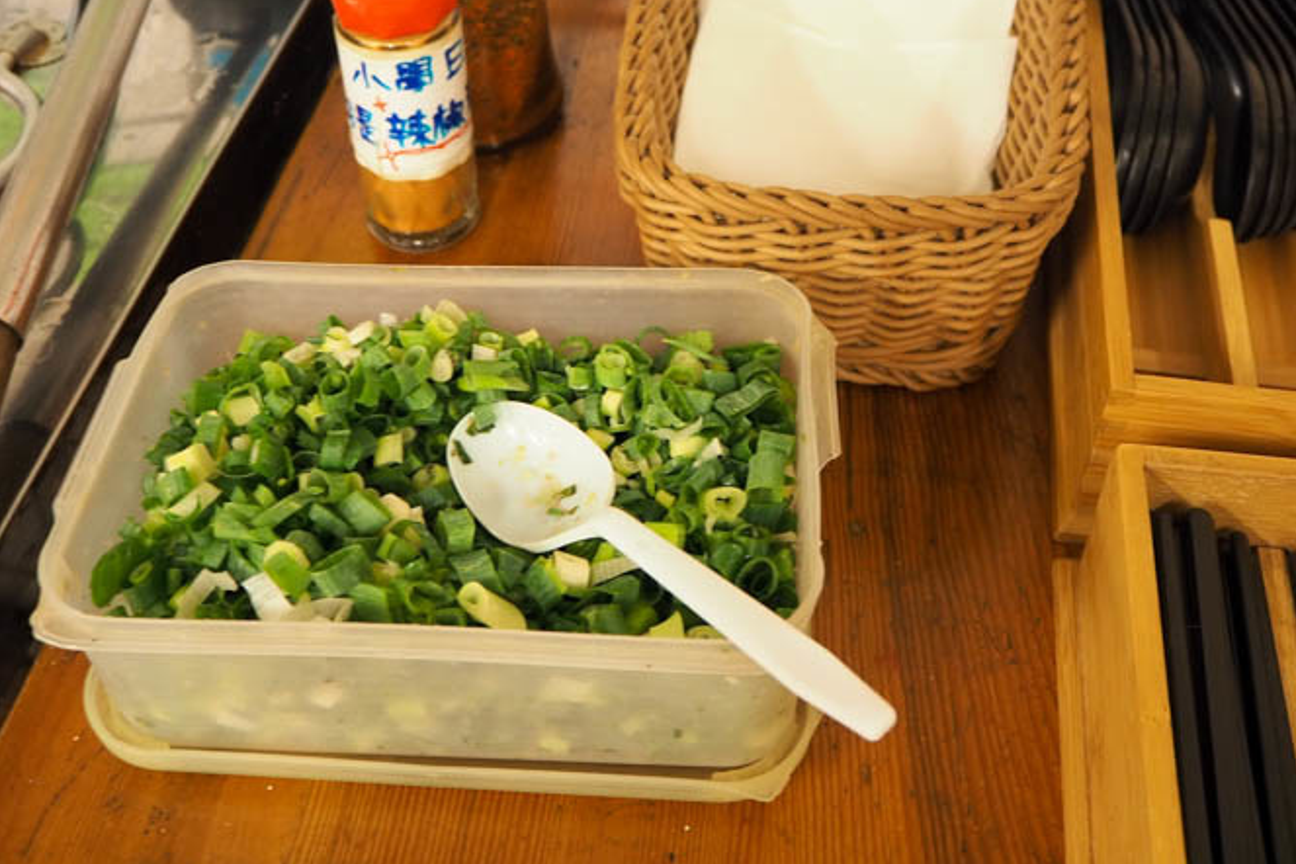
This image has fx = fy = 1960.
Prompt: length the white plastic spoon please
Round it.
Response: Approximately 6 inches.

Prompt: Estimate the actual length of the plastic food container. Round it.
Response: Maybe 8 inches.

